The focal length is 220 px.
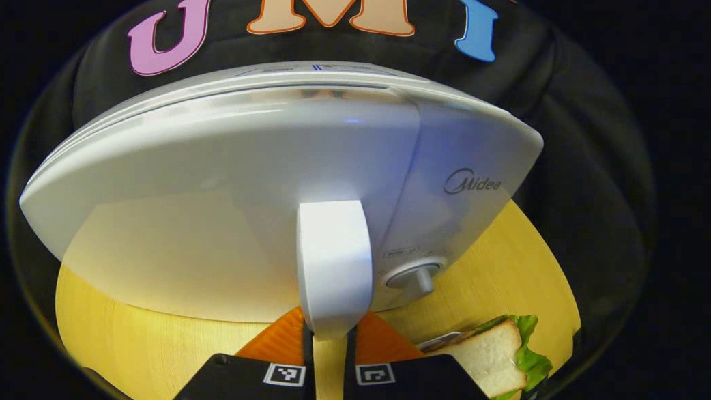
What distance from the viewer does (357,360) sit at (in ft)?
0.226

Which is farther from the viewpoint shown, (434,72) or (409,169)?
(434,72)

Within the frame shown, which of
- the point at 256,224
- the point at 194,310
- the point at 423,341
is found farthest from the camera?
the point at 423,341

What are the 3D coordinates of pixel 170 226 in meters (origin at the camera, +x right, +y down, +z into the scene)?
(-0.078, 0.011, 0.068)

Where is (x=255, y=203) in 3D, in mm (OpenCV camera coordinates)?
(-34, 1, 68)

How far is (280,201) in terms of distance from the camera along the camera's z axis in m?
0.069

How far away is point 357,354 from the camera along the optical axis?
74 millimetres

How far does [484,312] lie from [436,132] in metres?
0.299

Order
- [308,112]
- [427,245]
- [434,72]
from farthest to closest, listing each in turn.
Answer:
[434,72] > [427,245] > [308,112]

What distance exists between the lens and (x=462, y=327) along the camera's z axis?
0.207 metres

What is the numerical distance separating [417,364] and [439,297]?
217mm

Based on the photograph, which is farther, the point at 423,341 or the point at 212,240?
the point at 423,341

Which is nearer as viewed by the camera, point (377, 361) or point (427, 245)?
point (377, 361)

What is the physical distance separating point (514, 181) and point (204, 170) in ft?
0.419

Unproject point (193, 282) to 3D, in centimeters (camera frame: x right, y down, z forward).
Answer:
(-10.4, 6.0, 10.3)

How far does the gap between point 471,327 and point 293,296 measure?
0.238 metres

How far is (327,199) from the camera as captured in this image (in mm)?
72

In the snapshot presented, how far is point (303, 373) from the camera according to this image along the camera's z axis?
54 millimetres

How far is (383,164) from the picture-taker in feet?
0.219

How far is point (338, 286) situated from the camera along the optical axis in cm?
6.3

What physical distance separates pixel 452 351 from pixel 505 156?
176 millimetres

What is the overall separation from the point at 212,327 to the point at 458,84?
2.284ft

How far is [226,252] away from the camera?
0.279 feet
